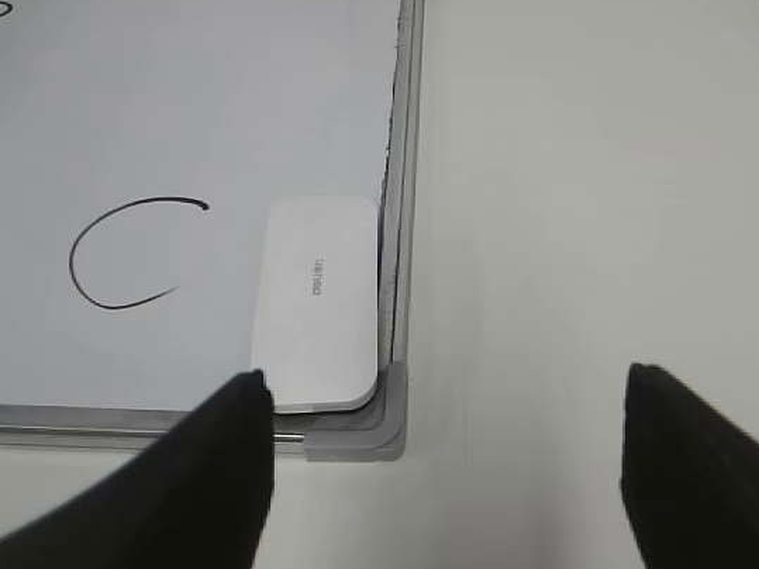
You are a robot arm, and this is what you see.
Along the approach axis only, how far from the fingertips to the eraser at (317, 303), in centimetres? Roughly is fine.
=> Around 22 cm to go.
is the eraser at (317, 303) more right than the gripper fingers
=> no
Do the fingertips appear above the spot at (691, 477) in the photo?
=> Yes.
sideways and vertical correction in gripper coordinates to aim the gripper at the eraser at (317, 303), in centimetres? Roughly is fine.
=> You'd move 6 cm left and 9 cm down.
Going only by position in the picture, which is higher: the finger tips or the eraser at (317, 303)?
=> In the picture, the eraser at (317, 303) appears higher than the finger tips.
